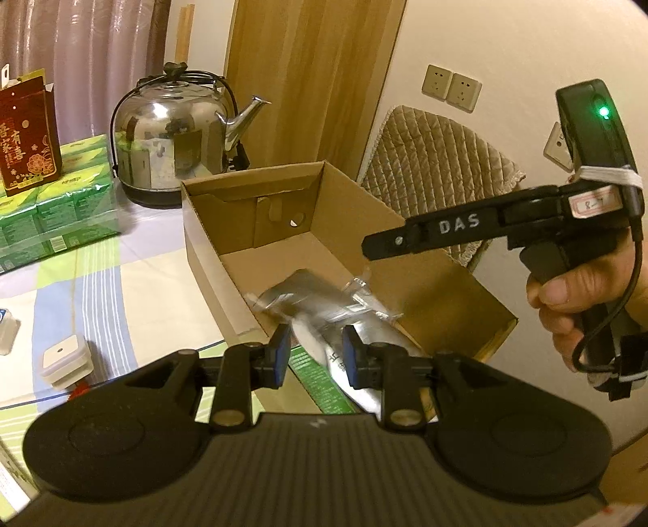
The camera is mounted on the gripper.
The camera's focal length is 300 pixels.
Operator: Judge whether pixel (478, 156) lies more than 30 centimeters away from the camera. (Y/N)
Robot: Y
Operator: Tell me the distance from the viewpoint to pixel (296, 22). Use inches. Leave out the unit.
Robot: 21
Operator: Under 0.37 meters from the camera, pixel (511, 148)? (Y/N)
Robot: N
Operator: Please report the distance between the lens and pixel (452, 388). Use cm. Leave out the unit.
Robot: 7
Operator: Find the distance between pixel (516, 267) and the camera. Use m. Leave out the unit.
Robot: 0.67
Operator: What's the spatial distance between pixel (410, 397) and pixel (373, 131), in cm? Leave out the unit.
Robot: 98
